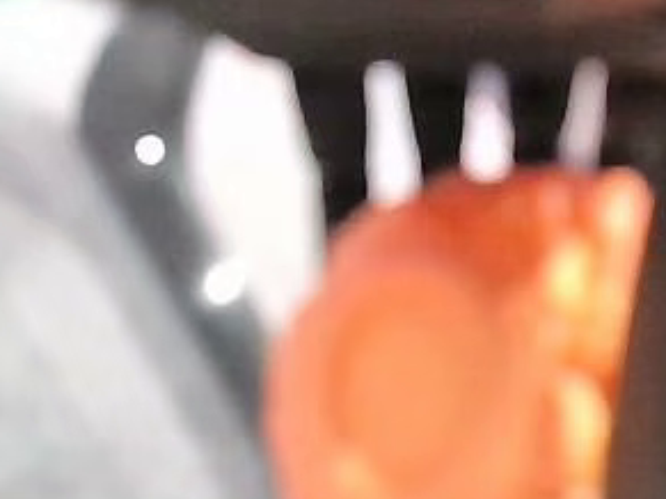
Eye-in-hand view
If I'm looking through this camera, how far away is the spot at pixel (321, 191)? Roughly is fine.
143 millimeters.
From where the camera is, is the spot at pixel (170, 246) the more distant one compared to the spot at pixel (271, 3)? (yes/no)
Yes.
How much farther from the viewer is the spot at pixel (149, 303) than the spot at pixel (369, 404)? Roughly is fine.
646 millimeters.
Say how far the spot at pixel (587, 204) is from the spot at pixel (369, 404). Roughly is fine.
50 millimeters.
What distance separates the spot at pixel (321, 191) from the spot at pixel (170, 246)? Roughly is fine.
668 millimeters.
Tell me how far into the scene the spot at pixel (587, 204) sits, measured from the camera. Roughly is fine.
108 millimeters.
